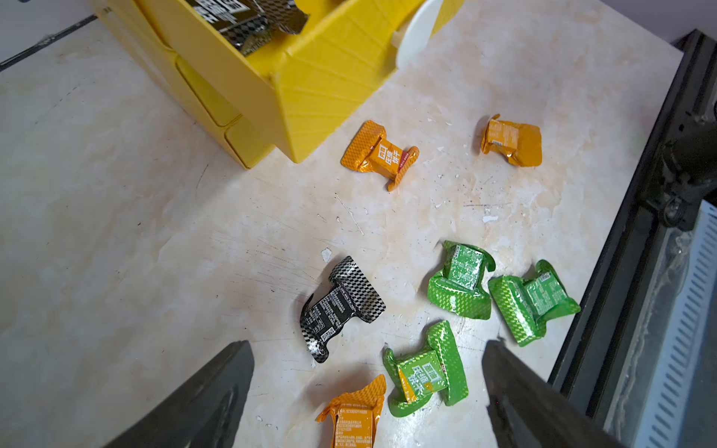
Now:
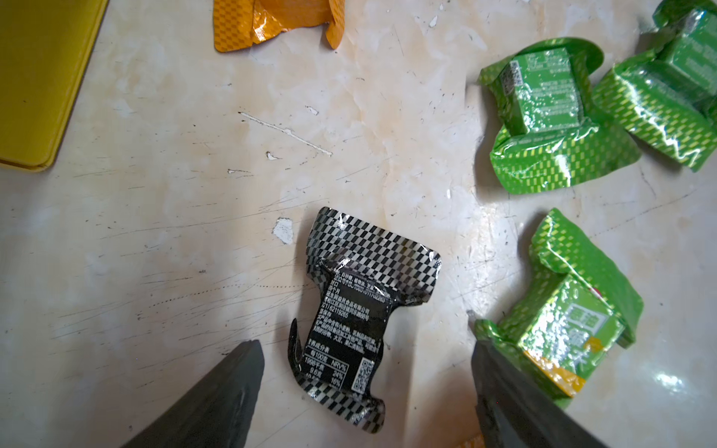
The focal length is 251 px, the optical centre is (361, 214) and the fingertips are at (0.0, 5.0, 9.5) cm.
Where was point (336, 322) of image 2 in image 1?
[329, 305]
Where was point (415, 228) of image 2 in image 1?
[382, 290]
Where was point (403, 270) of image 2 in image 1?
[367, 304]
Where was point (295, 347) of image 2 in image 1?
[308, 304]
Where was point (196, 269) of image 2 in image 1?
[281, 247]
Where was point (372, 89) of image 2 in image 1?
[395, 218]
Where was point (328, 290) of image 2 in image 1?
[333, 290]
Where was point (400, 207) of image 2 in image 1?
[380, 276]
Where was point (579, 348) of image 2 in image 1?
[421, 383]
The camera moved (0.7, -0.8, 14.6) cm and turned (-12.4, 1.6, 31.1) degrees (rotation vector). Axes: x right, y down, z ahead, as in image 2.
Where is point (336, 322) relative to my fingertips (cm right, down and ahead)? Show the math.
In image 1: (329, 305)
Lens distortion: small
Without the rotation = (329, 305) rotated by (12.4, -1.6, -31.1) degrees = (359, 255)
Parallax in y = 255 - 322 = -67 px
Pixels from centre = 255 - 214 = 41 px
Depth = (focal length * move down - pixels from centre * move ahead) / parallax = (251 * (-0.8) - 41 * 14.6) / (-67) = (-200.8 - 598.6) / (-67) = -799.4 / (-67) = 11.9 cm
Right of the camera: about -1.2 cm
Down from the camera: about 4.8 cm
Offset = (right, down, depth) - fingertips = (-1.2, 4.8, 11.9) - (0.0, 5.0, 9.5) = (-1.2, -0.2, 2.4) cm
Between the fingers? no
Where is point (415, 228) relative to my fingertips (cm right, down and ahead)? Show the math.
In image 1: (382, 290)
Lens distortion: small, but non-square pixels can throw off triangulation
Estimated depth: about 13.8 cm
Right of the camera = (x - centre x) * depth / focal length = (415 - 361) * 13.8 / 251 = 3.0 cm
Down from the camera = (y - centre y) * depth / focal length = (228 - 214) * 13.8 / 251 = 0.8 cm
Offset = (right, down, depth) - fingertips = (3.0, 0.8, 13.8) - (0.0, 5.0, 9.5) = (3.0, -4.2, 4.3) cm
Between the fingers? no
